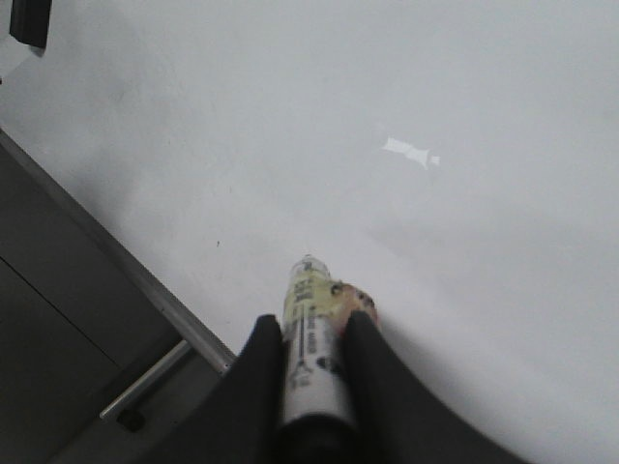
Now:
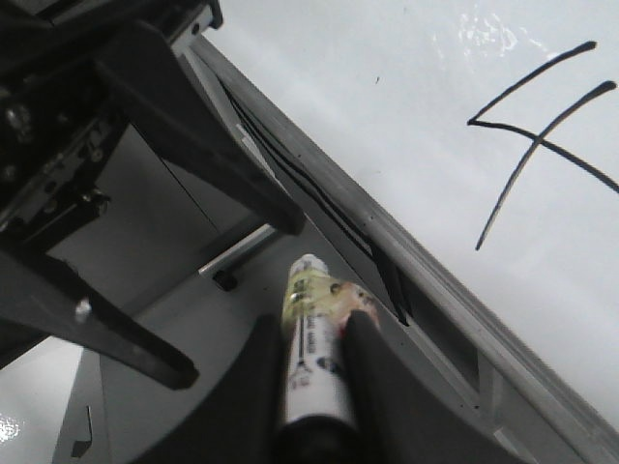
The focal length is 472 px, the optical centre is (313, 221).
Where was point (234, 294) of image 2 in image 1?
[142, 434]
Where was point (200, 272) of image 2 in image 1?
[102, 416]
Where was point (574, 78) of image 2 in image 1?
[345, 248]
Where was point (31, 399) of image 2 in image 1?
out of view
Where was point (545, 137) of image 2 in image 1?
hidden
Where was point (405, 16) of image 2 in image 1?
[231, 195]
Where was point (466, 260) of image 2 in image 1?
hidden
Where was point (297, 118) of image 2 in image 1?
[159, 274]
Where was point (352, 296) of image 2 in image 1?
moved
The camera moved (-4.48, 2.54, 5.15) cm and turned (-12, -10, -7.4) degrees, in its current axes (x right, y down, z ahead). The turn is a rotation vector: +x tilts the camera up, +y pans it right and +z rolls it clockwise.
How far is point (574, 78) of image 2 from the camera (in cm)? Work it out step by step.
Match in image 1: (345, 248)
Lens distortion: small
With the camera's turn undone = (345, 248) rotated by (12, 10, 7.4) degrees = (433, 158)
Disparity in x = 433 − 574 = -141 px
Pixels from centre = 433 − 313 = 120 px
Depth = (focal length × move right − pixels from centre × move ahead) / disparity = (472 × (-4.48) − 120 × 5.15) / (-141) = (-2114.56 − 618) / (-141) = -2732.56 / (-141) = 19.4 cm
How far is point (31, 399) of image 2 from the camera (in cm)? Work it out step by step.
Match in image 1: out of view, so can't triangulate
Depth ≈ 44.2 cm
